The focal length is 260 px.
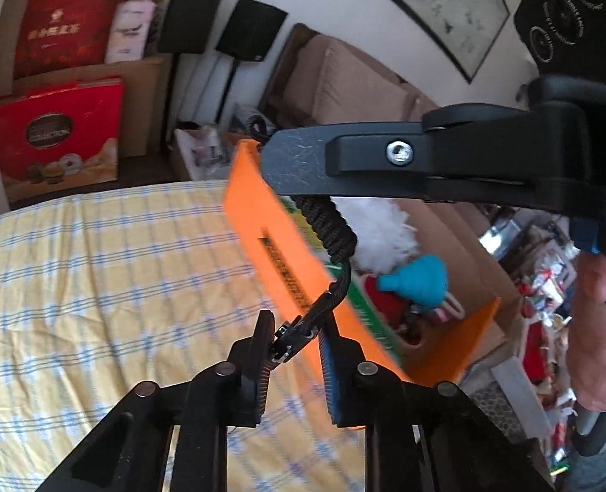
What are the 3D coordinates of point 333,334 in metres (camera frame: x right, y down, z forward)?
(0.012, 0.033, 0.096)

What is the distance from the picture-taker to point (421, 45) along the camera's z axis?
3.522 feet

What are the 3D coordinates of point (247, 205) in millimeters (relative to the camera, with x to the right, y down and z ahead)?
(-55, -40, 259)

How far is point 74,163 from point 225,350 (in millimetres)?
528

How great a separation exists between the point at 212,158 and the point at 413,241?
52.1cm

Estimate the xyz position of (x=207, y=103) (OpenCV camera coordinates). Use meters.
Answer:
(-0.363, -0.559, 0.874)

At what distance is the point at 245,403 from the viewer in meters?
0.067

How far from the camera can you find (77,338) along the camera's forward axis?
0.141 metres

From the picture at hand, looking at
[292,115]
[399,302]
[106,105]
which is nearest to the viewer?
[399,302]

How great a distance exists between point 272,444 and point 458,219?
585mm

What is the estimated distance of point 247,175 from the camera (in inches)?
9.84

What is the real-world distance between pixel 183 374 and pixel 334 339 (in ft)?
0.460

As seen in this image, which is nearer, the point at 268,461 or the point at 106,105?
the point at 268,461

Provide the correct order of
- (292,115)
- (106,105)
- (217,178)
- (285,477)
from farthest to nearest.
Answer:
1. (292,115)
2. (217,178)
3. (106,105)
4. (285,477)

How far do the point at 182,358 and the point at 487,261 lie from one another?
0.590 meters

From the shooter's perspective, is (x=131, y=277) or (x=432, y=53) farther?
(x=432, y=53)

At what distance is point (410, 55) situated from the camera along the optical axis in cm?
110.2

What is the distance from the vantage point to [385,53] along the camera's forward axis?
3.390ft

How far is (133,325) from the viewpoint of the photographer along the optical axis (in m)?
0.174

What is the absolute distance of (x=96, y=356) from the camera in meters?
0.142

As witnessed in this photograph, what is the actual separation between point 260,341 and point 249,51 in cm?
90.5

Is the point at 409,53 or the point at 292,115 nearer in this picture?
the point at 292,115

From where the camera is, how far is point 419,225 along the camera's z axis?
1.221 ft
